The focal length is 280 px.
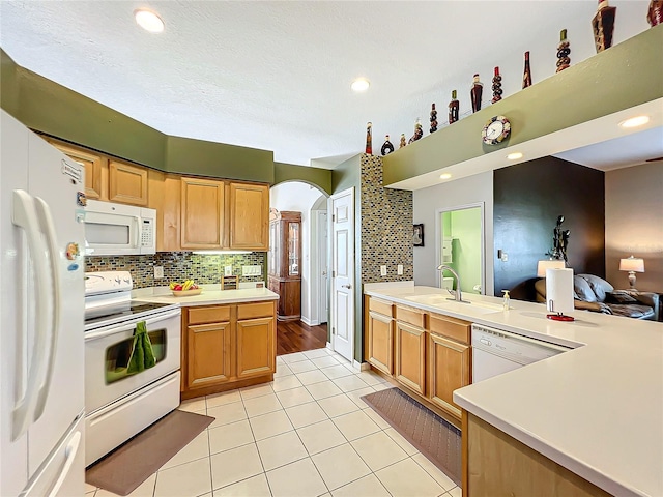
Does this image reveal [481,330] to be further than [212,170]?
No

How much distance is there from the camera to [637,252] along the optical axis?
5.65 meters

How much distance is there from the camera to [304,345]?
416 cm

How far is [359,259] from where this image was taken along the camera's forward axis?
325 cm

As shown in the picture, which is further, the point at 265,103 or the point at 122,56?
the point at 265,103

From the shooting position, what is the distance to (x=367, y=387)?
2895mm

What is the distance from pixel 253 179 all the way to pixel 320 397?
7.75 ft

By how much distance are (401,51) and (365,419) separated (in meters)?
2.82

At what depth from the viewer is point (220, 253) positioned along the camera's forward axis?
10.7 ft

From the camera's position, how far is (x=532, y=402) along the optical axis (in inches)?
35.4

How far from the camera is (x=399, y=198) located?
11.4 feet

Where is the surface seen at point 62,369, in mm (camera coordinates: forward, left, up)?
(1110, 1054, -473)

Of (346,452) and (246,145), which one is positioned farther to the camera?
(246,145)

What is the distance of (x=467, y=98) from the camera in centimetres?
259

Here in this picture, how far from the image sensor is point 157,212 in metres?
2.78

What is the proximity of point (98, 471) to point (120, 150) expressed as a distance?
234cm

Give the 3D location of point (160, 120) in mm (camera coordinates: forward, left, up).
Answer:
(3070, 1858, 1387)

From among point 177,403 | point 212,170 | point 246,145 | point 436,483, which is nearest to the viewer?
point 436,483

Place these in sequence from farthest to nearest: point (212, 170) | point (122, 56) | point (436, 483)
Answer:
point (212, 170) → point (122, 56) → point (436, 483)

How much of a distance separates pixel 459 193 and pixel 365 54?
3.45m

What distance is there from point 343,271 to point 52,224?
2898 millimetres

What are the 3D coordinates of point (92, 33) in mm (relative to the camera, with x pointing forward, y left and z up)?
(1819, 1534, 1381)

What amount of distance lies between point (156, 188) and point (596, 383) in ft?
11.0
